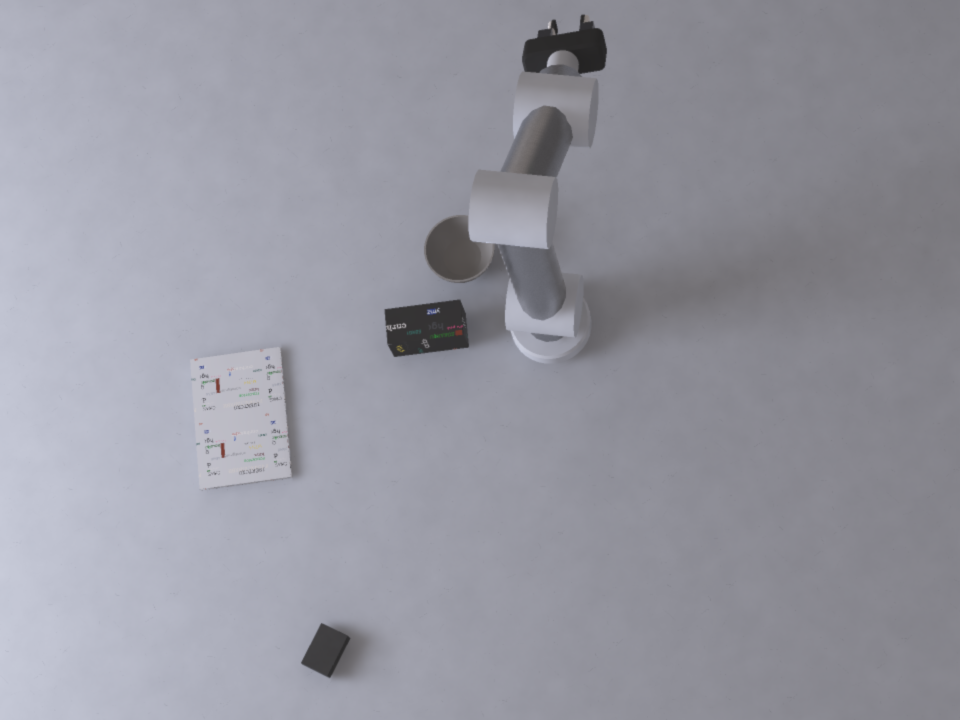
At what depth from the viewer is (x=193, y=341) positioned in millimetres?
3860

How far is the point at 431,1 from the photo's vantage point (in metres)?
3.993

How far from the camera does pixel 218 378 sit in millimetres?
3825

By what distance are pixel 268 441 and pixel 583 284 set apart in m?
0.585

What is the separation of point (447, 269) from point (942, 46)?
3.011 ft

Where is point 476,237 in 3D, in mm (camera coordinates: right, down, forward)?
(-5, -173, 3225)

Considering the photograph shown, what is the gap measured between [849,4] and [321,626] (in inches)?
54.44

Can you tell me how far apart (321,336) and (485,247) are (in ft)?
1.029

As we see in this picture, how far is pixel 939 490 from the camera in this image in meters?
3.635

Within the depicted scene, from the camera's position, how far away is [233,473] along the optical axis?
12.380 ft

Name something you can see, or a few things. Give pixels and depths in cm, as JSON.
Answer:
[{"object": "book", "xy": [240, 418], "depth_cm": 380.0}, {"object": "box", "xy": [325, 650], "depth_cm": 365.4}]

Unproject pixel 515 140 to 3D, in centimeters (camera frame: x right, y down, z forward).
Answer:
(5.1, -31.7, 329.4)

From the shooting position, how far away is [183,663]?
12.135 feet

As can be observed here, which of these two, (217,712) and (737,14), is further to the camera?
(737,14)

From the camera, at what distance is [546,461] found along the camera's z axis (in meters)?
3.725

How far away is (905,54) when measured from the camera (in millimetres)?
3859
